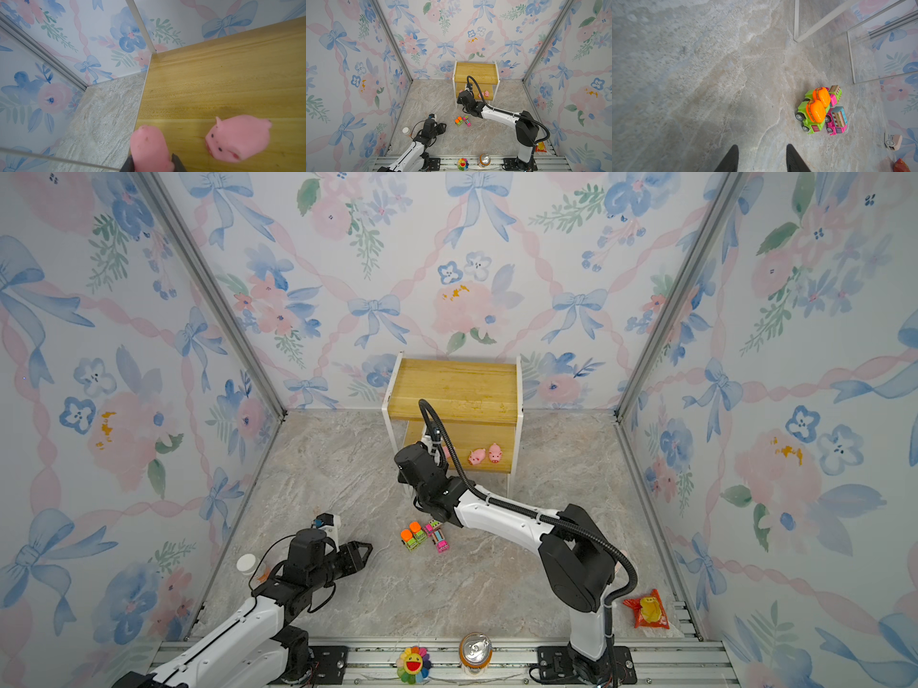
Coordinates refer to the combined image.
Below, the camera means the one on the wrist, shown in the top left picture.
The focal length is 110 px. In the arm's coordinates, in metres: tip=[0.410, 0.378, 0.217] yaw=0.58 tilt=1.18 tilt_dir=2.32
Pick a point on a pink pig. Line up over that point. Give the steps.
Pink pig: pixel (148, 144)
Spot straight below the gripper: (151, 161)
Gap right in the image ≈ 0.005 m (as if seen from straight overhead; perspective puts the point's pixel left of the landing spot)
Gap up in the image ≈ 0.008 m
Image right, in the arm's axes = (cos(yaw), sin(yaw)) = (cos(0.58), sin(0.58)) = (0.836, 0.548)
Image up, in the arm's axes = (-sin(yaw), cos(yaw)) = (-0.548, 0.836)
Move = gap right × image right + gap up × image up = 0.005 × (0.836, 0.548) + 0.008 × (-0.548, 0.836) = (0.000, 0.009) m
Target = tip + move = (0.410, 0.378) + (0.000, 0.009) = (0.410, 0.387) m
Distance to move = √(0.000² + 0.009²) = 0.009 m
Lined up before the move (within 0.02 m)? 0.009 < 0.02, so yes
